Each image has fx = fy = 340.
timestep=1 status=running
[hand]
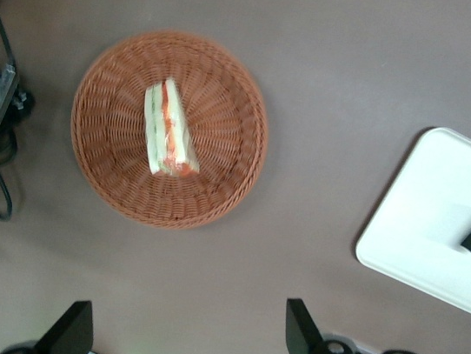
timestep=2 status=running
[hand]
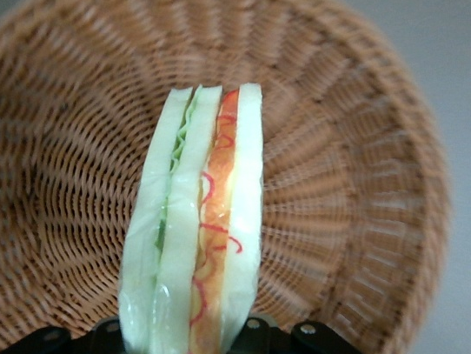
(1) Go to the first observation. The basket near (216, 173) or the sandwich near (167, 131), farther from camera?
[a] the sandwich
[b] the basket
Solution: b
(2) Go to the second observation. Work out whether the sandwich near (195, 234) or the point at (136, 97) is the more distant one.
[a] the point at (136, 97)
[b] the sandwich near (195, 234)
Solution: a
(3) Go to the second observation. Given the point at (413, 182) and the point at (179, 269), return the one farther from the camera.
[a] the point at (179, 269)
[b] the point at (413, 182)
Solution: b
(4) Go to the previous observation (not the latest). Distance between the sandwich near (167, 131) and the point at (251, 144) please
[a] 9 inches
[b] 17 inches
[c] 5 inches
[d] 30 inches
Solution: c
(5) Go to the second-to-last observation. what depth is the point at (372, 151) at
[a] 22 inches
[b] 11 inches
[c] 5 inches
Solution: a
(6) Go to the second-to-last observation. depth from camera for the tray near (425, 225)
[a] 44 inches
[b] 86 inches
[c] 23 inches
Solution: c
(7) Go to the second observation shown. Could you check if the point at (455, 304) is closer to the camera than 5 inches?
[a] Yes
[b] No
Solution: b
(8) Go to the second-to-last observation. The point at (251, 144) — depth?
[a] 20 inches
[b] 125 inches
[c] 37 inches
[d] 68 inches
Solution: a
